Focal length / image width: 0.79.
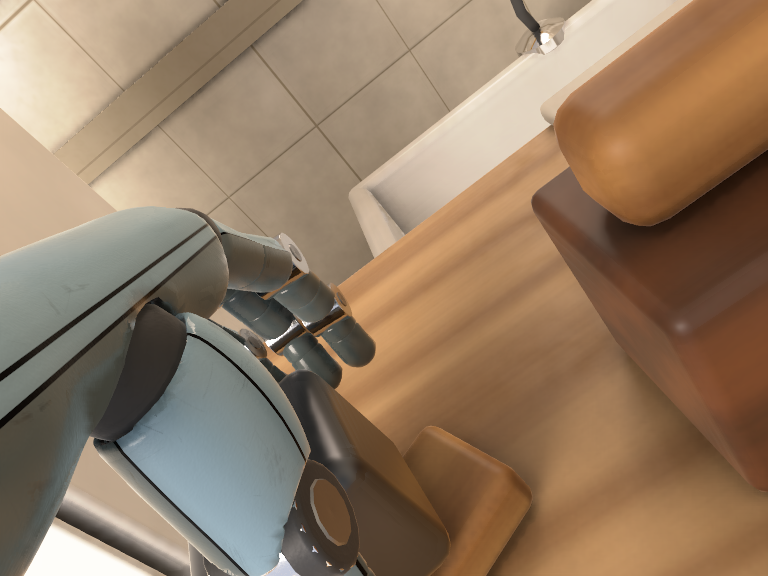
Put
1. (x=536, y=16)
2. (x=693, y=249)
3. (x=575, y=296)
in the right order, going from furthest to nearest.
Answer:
(x=536, y=16), (x=575, y=296), (x=693, y=249)

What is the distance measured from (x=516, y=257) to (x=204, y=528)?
9.14 inches

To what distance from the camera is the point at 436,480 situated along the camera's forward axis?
0.22 metres

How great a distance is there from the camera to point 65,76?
139.7 centimetres

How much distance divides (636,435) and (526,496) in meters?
0.04

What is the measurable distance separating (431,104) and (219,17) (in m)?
0.56

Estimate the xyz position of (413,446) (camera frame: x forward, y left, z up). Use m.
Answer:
(0.233, -0.011, -0.061)

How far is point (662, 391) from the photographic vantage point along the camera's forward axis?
0.693 ft

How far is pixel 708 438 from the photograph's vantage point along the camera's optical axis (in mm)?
183

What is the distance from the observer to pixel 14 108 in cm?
140.8

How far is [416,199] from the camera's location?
132.6 cm

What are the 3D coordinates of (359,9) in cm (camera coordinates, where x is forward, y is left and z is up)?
(145.6, 5.9, 66.6)

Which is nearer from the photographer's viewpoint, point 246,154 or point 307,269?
point 307,269

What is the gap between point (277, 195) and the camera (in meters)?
1.64

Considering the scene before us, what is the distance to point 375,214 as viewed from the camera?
1174 mm

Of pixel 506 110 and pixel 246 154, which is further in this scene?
pixel 246 154

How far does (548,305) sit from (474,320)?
39 millimetres

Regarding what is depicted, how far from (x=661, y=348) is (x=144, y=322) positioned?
0.12m

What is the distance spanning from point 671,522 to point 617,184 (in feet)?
0.35

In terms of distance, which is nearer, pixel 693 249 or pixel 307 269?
pixel 693 249

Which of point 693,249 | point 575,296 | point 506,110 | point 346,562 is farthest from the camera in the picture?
point 506,110

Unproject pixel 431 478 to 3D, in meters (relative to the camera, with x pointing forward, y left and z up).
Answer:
(0.218, -0.017, -0.068)

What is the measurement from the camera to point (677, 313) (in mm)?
131
